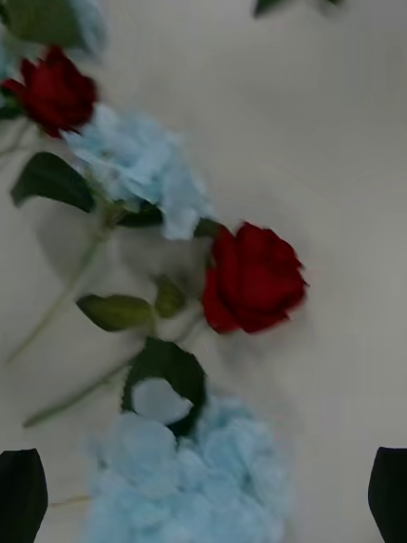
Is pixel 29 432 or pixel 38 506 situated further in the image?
pixel 29 432

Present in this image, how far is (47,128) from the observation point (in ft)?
1.28

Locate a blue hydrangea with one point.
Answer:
[180,484]

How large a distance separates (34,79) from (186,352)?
310 mm

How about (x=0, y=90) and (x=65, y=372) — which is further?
(x=0, y=90)

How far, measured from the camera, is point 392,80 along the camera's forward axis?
33.1cm

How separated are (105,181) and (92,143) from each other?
4.3 cm

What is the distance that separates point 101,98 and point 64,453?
37.7 centimetres

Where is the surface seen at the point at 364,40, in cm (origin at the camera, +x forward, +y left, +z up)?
(34.5, -14.8, 21.3)

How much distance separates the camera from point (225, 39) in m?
0.39

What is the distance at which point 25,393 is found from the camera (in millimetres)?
378

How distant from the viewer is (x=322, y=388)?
30.0cm

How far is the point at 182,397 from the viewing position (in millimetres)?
282

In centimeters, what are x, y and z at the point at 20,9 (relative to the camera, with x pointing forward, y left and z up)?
(39.3, 19.4, 27.8)

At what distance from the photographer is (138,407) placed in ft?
0.87

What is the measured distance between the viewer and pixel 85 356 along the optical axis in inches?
14.40

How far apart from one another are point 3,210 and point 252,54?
1.059ft

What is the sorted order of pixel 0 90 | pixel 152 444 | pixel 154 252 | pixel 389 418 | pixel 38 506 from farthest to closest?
pixel 0 90 > pixel 154 252 > pixel 389 418 > pixel 152 444 > pixel 38 506
